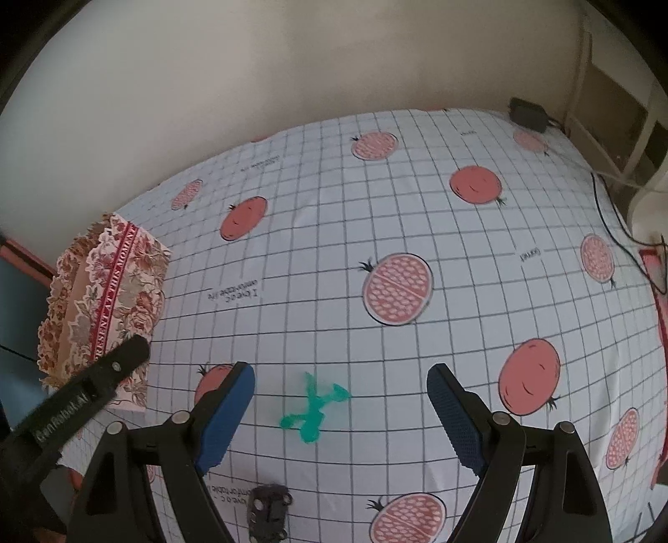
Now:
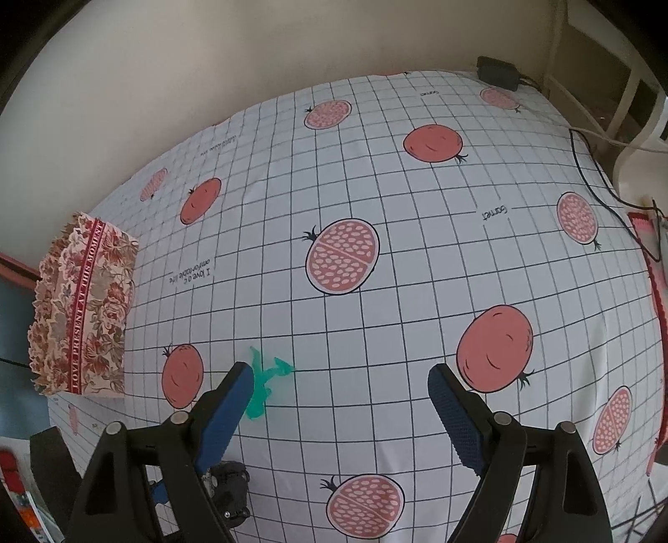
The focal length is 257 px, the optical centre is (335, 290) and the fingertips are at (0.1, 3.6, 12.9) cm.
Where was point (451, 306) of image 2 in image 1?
[494, 339]
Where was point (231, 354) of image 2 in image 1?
[280, 377]
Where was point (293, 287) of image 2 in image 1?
[350, 315]
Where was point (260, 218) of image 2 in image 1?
[313, 244]
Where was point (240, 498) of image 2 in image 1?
[278, 520]
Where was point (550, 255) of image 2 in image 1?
[575, 294]
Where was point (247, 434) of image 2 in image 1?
[294, 457]
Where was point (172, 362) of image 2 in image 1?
[209, 381]
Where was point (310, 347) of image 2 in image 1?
[367, 375]
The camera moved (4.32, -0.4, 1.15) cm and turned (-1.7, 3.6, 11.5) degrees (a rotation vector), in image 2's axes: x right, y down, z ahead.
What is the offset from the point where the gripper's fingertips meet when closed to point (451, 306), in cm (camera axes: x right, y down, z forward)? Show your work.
Same point in image 1: (494, 339)
Lens distortion: too large to triangulate
Depth by eye ≈ 19.1 cm
Right of the camera ≈ 9.3 cm
Down from the camera ≈ 1.3 cm
From the fingertips = (right, down, depth) - fingertips = (9.3, 1.3, 19.1) - (0.1, 3.6, 12.9) = (9.2, -2.3, 6.2) cm
Would closing now pinch that exact spot? no
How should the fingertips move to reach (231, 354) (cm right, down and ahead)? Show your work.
Same point in image 1: (280, 377)
Lens distortion: too large to triangulate
Depth by eye ≈ 22.4 cm
Right of the camera ≈ -9.9 cm
Down from the camera ≈ 6.1 cm
From the fingertips = (right, down, depth) - fingertips = (-9.9, 6.1, 22.4) - (0.1, 3.6, 12.9) = (-10.0, 2.5, 9.5) cm
Would closing now pinch that exact spot? no
